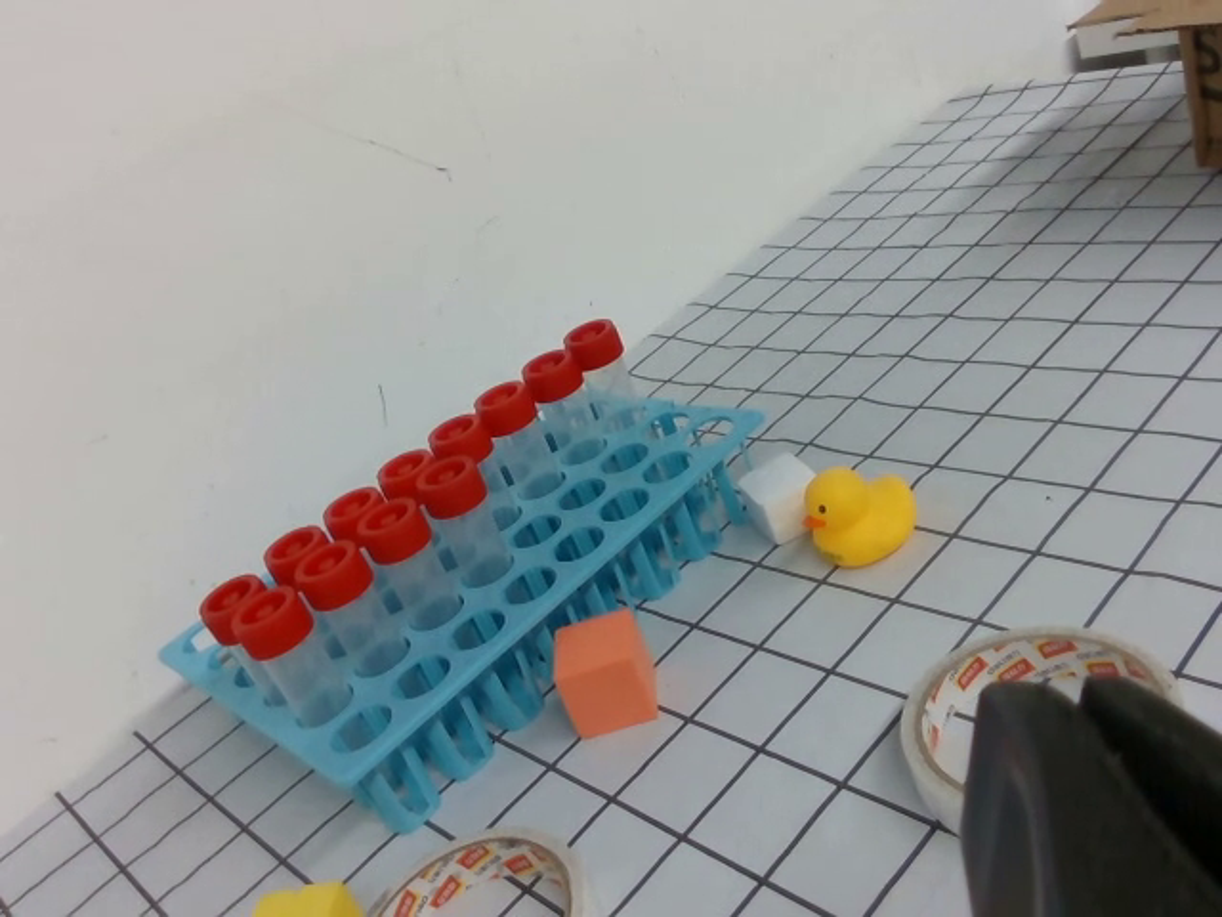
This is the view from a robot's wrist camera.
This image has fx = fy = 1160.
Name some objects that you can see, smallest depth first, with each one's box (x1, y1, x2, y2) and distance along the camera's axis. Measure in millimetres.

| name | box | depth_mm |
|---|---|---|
| orange cube | [554, 609, 659, 737] | 471 |
| yellow rubber duck | [804, 468, 916, 567] | 516 |
| white cube | [739, 453, 815, 544] | 556 |
| blue tube rack | [158, 401, 762, 833] | 560 |

